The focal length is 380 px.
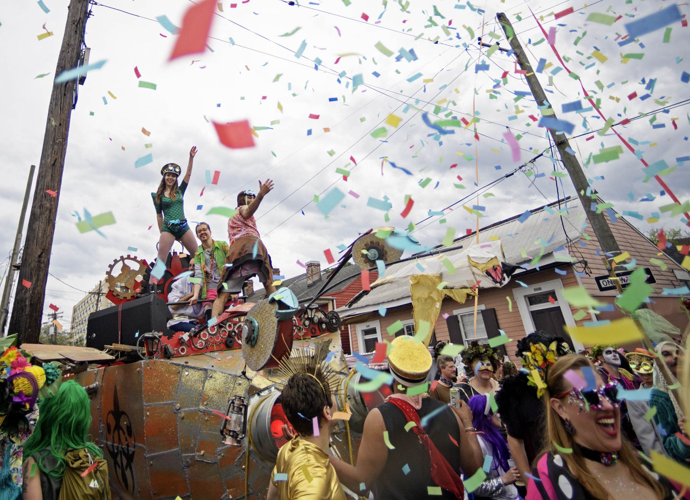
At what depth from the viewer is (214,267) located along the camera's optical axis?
553 cm

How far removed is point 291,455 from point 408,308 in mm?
10766

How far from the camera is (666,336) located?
3.64 m

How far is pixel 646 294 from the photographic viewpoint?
1.89m

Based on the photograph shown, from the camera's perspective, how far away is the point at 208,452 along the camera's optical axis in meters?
3.16

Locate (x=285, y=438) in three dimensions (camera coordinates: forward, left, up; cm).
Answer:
(242, 38, -119)

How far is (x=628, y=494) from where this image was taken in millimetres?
1471

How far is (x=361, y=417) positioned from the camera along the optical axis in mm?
3375

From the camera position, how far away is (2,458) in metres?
2.27

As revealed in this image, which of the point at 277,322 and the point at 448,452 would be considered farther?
the point at 277,322

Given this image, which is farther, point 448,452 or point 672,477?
point 448,452

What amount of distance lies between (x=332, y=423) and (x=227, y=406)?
5.37 feet

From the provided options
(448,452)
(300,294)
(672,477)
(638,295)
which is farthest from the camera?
(300,294)

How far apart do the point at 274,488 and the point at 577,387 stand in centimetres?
154

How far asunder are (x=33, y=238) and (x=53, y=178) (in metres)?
0.80

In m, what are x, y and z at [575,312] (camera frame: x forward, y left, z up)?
(8.88, -5.33, -1.45)

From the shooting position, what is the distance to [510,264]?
30.8 ft

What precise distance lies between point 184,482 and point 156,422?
0.55 metres

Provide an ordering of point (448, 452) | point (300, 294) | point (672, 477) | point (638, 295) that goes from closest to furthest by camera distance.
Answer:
point (672, 477) → point (638, 295) → point (448, 452) → point (300, 294)

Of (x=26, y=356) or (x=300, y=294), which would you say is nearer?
(x=26, y=356)

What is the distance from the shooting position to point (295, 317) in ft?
14.7

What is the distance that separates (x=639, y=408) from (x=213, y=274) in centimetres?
494

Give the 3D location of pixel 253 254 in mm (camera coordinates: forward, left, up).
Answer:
(4613, 1105, -50)
